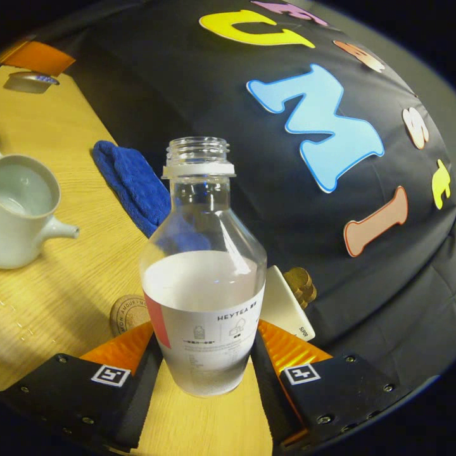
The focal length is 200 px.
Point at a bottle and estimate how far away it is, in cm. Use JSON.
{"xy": [201, 265], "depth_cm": 7.8}
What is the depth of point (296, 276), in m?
0.352
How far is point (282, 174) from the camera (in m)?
0.388
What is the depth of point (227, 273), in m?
0.078
